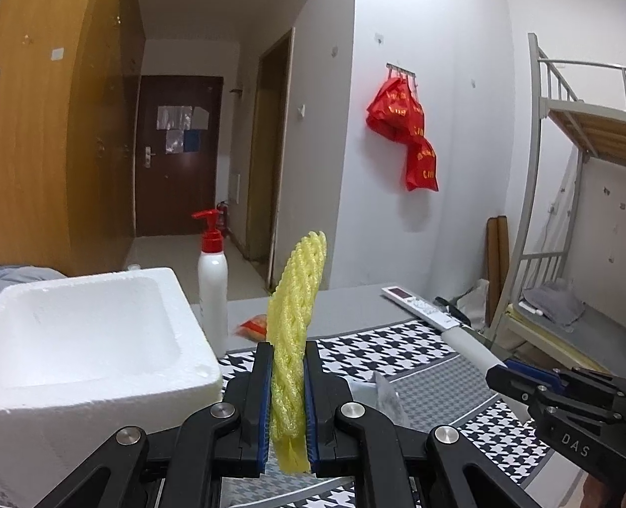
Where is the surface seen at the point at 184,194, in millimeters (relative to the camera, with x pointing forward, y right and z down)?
(3535, -1581, -755)

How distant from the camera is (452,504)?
0.142 feet

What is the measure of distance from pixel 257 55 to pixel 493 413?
326.3cm

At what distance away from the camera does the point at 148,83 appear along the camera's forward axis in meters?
2.896

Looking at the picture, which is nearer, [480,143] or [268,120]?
[480,143]

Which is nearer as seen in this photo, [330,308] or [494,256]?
[330,308]

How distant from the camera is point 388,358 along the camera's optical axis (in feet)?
1.449

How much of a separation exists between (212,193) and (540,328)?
365.3cm

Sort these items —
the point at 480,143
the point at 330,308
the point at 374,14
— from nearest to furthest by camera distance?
1. the point at 330,308
2. the point at 374,14
3. the point at 480,143

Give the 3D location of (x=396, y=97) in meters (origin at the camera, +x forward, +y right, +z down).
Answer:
(1.331, 0.422, -0.767)

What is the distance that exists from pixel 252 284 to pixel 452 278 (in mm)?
1566

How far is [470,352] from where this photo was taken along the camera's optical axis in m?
0.211

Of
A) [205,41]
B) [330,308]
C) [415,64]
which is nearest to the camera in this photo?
[330,308]

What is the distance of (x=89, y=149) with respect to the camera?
51.10 inches

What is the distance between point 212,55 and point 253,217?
2265mm

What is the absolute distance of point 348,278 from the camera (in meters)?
1.629

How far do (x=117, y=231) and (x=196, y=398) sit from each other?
8.820ft

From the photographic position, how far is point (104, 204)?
174.9cm

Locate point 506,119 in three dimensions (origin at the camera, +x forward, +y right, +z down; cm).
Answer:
(189.3, 153.3, -106.0)

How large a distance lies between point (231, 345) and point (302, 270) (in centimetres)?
33.6

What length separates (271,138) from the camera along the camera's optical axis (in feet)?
8.799

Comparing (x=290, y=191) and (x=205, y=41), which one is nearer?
(x=290, y=191)

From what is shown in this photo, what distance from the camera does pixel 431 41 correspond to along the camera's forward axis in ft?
4.627
